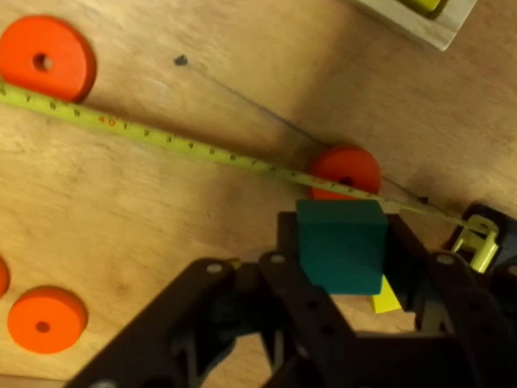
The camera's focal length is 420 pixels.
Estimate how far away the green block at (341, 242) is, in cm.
16.1
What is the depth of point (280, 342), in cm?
10.5
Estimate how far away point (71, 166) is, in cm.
19.8
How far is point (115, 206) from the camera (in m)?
0.207
